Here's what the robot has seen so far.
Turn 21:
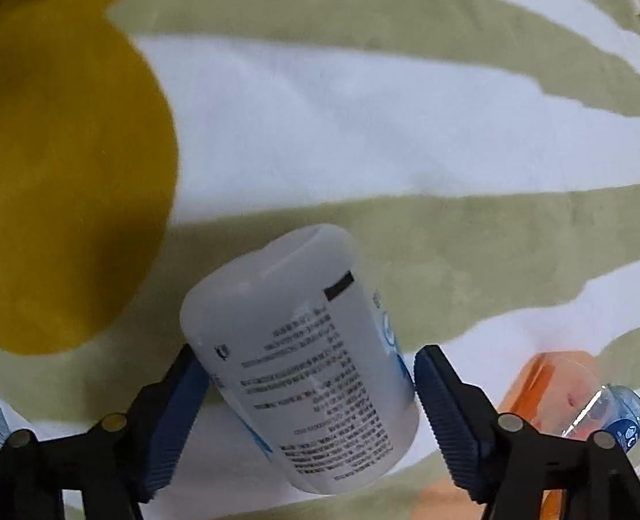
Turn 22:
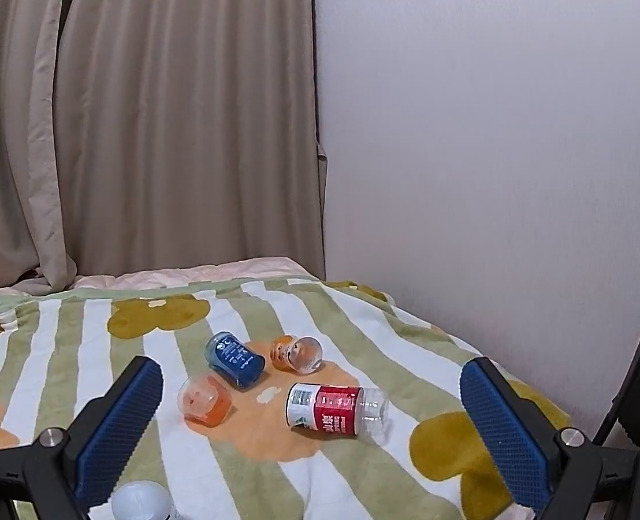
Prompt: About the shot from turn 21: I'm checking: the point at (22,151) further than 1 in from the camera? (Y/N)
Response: Y.

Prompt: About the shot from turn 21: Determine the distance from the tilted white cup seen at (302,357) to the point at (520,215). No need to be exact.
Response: Approximately 4 in.

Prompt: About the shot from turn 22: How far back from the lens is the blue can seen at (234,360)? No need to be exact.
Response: Approximately 20 in.

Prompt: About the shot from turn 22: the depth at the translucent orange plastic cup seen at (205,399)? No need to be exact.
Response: Approximately 17 in.

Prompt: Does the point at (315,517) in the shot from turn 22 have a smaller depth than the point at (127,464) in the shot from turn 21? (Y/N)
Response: N.

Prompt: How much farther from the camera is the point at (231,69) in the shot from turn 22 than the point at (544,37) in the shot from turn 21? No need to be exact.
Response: 38 in.

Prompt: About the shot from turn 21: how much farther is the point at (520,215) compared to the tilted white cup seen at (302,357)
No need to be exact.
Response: Approximately 2 in.

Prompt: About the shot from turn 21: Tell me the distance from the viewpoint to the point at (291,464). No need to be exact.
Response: Approximately 4 in.

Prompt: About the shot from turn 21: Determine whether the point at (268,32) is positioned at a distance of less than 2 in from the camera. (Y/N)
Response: N.

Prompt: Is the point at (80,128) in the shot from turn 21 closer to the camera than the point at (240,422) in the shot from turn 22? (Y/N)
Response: Y.

